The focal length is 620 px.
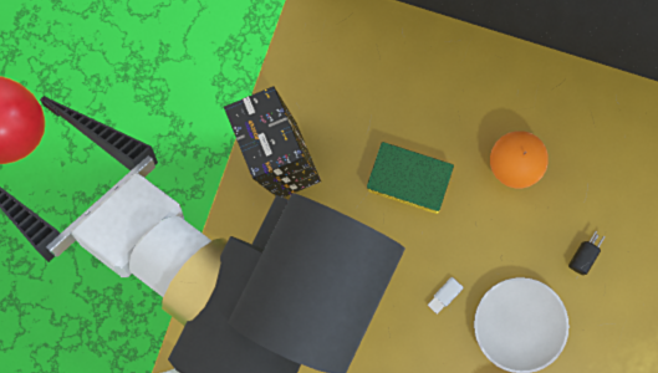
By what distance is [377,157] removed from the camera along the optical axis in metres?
0.836

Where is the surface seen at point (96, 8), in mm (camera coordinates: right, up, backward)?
(-685, 529, -1979)

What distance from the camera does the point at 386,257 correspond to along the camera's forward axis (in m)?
0.491

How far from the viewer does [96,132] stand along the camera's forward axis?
63.2 centimetres

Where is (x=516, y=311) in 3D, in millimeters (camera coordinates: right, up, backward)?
(255, -169, -807)

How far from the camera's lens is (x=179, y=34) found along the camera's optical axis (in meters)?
1.936

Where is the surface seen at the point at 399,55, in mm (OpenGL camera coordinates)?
(103, 187, -890)

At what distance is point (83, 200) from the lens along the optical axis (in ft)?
6.175

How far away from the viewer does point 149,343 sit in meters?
1.790

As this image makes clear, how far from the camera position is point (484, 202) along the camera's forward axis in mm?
841

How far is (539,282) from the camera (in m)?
0.786

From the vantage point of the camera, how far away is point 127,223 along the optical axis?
1.900 feet

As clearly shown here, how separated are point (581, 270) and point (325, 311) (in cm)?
46.0
